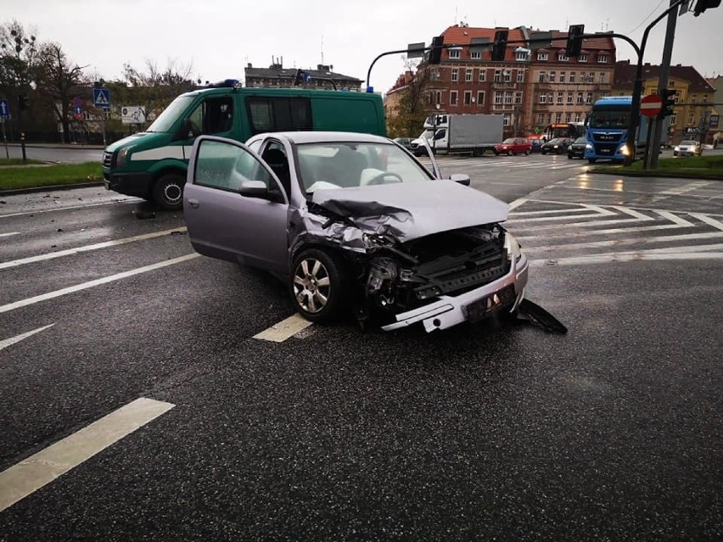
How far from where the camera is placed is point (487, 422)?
2.95m

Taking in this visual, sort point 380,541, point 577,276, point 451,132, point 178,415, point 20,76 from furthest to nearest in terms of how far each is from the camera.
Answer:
point 20,76, point 451,132, point 577,276, point 178,415, point 380,541

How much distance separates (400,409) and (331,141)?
3.25 m

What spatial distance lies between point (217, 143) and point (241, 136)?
18.5 ft

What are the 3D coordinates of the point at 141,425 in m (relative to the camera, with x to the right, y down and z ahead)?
(-1.22, 0.85, 2.90)

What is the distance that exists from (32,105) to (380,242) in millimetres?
64225

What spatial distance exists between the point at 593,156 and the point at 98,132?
54.6 meters

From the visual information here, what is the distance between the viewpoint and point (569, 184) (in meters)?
17.7

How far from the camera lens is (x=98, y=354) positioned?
3.85 metres

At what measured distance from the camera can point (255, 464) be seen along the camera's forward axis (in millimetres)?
2557

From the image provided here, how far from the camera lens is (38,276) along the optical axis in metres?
5.97

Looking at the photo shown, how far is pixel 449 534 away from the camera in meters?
2.12

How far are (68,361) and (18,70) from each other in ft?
202

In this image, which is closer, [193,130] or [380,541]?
[380,541]

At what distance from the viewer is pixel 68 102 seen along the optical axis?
179 feet

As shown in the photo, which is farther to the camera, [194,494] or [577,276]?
[577,276]

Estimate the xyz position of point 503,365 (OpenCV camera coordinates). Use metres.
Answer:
(1.00, 0.66, 3.68)

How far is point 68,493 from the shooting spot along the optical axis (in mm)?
2342

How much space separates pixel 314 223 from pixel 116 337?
1.82 m

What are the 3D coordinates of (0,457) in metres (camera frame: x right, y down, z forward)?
(-1.79, 0.92, 2.60)

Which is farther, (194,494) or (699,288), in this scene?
(699,288)

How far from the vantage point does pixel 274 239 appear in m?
4.80

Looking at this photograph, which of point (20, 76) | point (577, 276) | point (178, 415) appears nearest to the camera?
point (178, 415)
